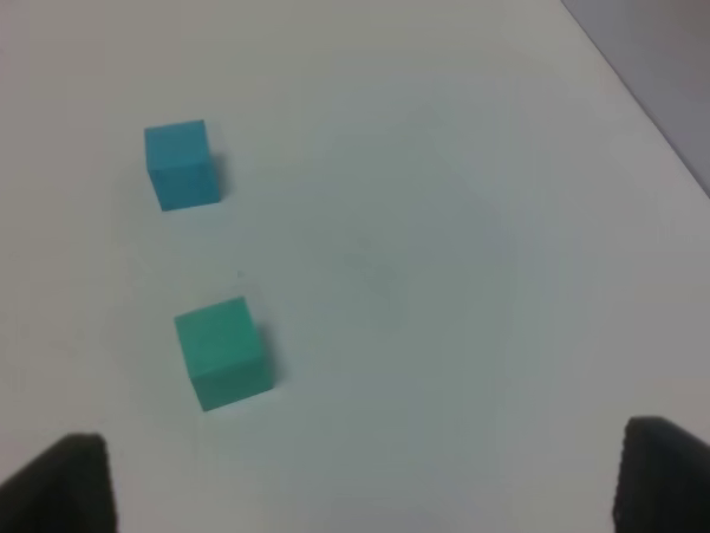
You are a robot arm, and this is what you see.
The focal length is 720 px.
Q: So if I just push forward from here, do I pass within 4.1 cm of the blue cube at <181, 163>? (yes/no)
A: No
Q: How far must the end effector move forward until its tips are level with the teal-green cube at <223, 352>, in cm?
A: 21.1 cm
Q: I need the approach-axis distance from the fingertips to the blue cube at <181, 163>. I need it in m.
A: 0.330 m
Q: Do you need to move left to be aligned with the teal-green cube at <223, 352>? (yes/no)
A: Yes
